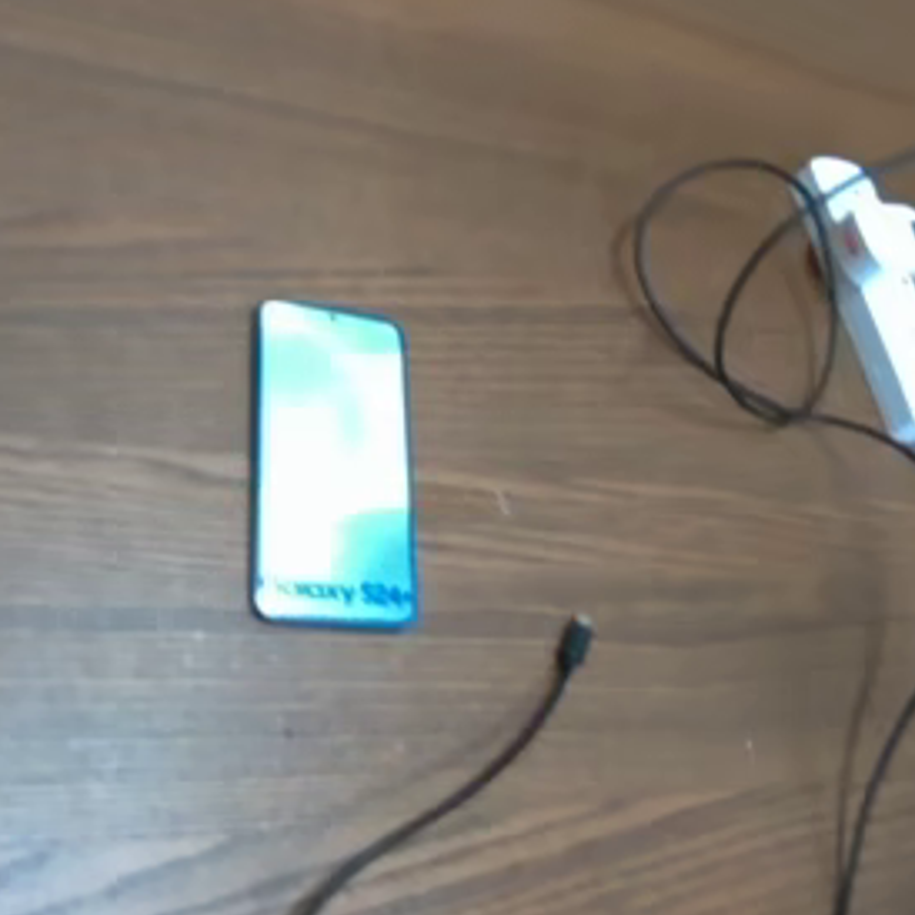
Q: How far away from the viewer does the phone sit, in centimetres? Digits only.
A: 52.3
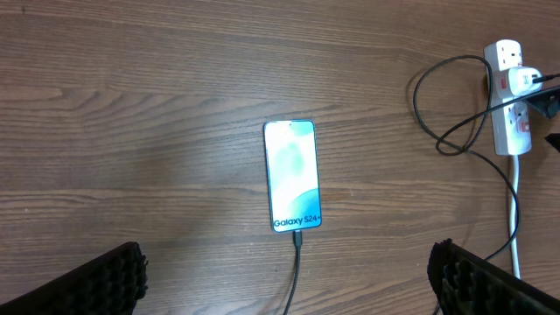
Q: How far away from the viewer does the phone sit, in centimetres? Digits only.
A: 41.1
